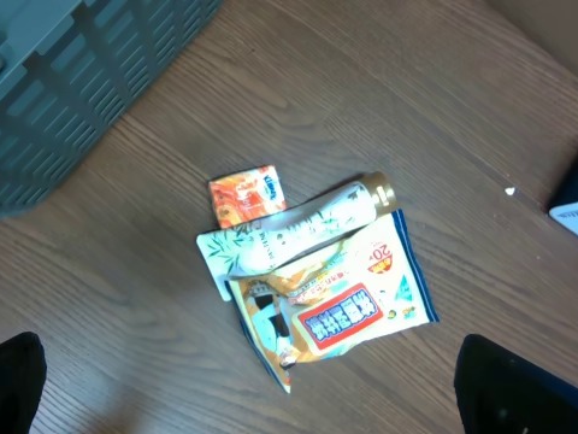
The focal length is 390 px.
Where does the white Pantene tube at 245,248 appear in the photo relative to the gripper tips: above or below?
In the photo, the white Pantene tube at 245,248 is above the gripper tips.
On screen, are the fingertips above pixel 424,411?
Yes.
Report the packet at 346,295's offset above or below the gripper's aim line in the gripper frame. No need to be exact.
The gripper's vertical error to the packet at 346,295, expressed in its own frame, is 19 centimetres down.
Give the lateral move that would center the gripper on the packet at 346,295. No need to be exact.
11 centimetres to the right or so.
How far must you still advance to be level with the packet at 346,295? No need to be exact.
About 27 centimetres.
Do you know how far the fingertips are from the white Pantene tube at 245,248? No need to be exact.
About 32 centimetres from the white Pantene tube at 245,248.
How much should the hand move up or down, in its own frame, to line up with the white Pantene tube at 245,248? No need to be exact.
For the arm to point straight at the white Pantene tube at 245,248, its up/down shift in the gripper's frame is 14 centimetres down.
